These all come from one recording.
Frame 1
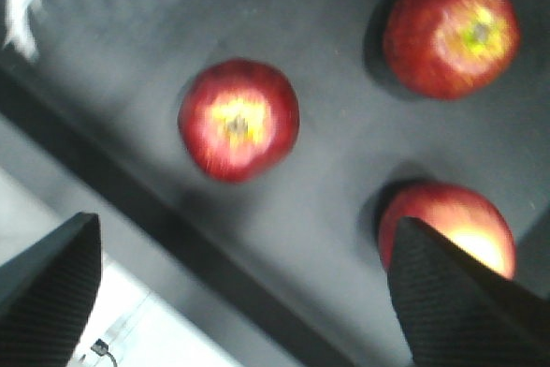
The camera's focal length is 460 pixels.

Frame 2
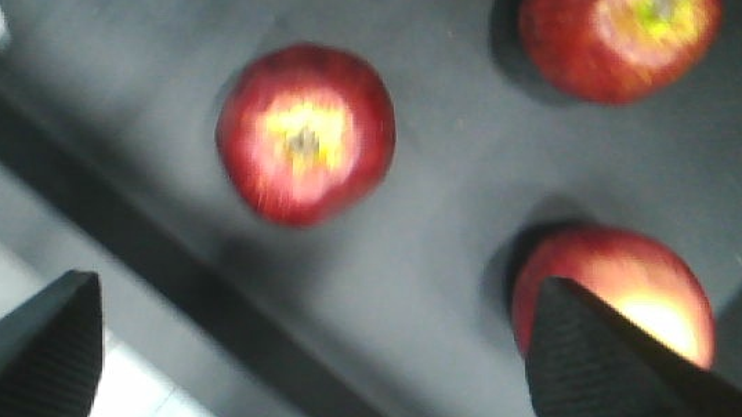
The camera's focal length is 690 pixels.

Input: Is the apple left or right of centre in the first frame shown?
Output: Right
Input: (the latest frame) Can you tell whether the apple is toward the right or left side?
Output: Right
